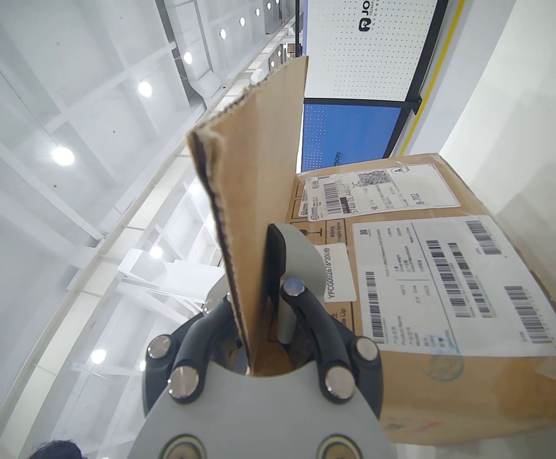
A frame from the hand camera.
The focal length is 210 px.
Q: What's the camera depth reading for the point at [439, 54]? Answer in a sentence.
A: That's 1.39 m.
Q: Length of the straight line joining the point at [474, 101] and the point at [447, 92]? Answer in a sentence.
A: I'd say 1.66 m.
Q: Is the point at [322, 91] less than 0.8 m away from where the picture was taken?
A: no
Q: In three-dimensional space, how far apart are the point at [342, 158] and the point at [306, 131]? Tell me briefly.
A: Roughly 0.55 m in a straight line.
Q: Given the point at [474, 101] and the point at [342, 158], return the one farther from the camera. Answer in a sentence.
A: The point at [342, 158] is further away.
